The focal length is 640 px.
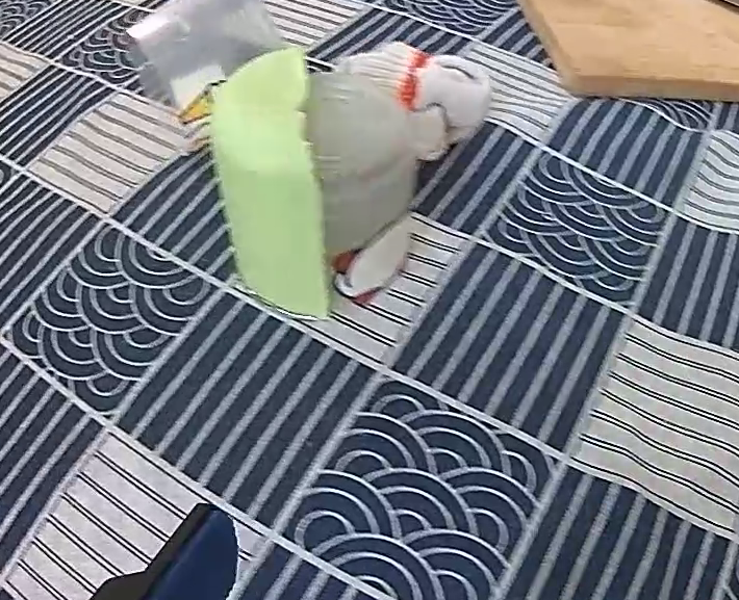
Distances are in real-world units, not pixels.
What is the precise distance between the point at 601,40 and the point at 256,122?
0.260 meters

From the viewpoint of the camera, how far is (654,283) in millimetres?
275

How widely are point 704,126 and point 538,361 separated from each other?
21.1 centimetres

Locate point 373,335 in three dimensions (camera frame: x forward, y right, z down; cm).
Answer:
(25.7, 0.1, 1.4)

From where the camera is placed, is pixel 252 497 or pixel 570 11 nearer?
pixel 252 497

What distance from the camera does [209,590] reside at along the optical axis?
0.102m

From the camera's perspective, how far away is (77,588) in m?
0.197

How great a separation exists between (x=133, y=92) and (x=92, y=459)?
22.2cm

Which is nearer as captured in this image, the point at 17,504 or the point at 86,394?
the point at 17,504

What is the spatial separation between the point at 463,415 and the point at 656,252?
0.132m

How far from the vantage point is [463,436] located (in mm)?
233

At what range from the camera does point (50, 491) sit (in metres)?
0.217

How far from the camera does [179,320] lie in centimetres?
26.0

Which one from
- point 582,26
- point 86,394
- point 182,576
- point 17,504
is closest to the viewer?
point 182,576

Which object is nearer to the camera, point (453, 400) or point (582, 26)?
point (453, 400)

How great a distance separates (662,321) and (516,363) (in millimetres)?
73

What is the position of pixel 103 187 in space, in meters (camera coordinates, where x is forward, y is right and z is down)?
(0.304, -0.137, -0.057)

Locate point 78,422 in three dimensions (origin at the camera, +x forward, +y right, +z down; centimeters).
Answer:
(23.4, -11.7, 4.6)

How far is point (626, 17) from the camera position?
38.5 cm

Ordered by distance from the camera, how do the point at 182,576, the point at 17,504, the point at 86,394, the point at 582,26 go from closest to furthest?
the point at 182,576 → the point at 17,504 → the point at 86,394 → the point at 582,26

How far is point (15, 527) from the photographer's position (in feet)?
0.682

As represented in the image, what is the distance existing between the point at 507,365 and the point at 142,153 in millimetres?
216

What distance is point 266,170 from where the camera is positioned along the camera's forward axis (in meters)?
0.213
